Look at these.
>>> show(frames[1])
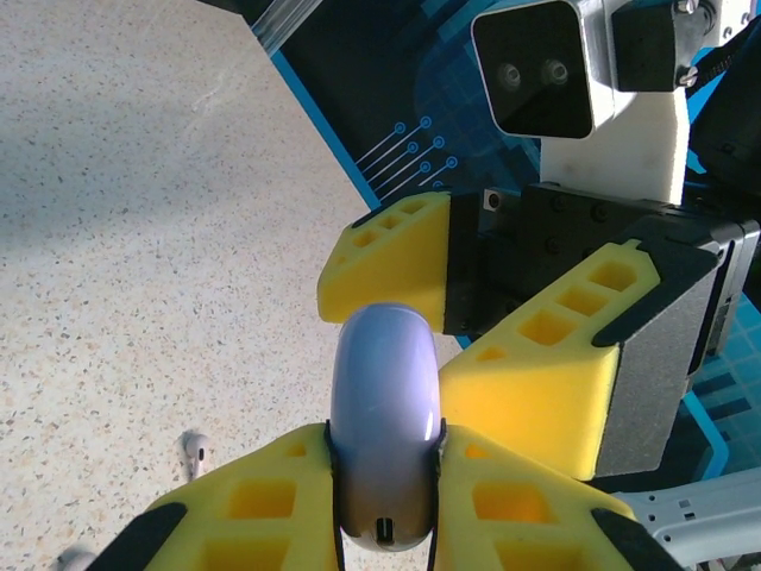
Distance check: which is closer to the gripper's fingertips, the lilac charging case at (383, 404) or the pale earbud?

The lilac charging case.

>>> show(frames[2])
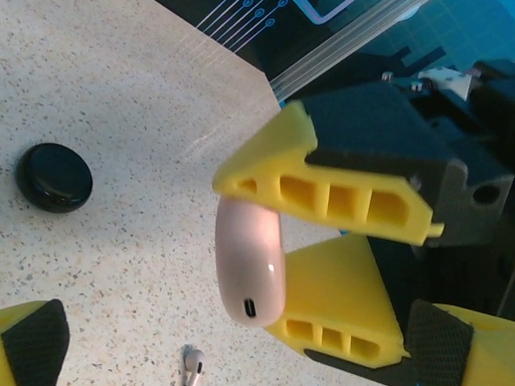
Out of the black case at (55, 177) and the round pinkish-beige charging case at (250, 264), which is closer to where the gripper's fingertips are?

The round pinkish-beige charging case.

